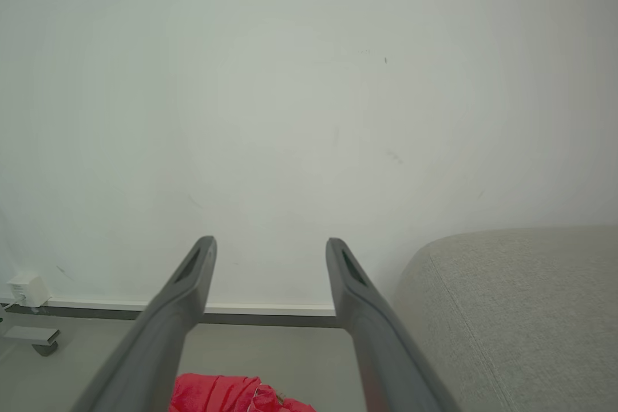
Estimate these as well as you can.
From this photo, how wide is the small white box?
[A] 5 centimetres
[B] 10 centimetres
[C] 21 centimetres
[B] 10 centimetres
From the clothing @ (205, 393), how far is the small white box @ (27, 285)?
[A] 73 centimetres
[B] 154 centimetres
[A] 73 centimetres
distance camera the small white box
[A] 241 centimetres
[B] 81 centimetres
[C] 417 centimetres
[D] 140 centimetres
[B] 81 centimetres
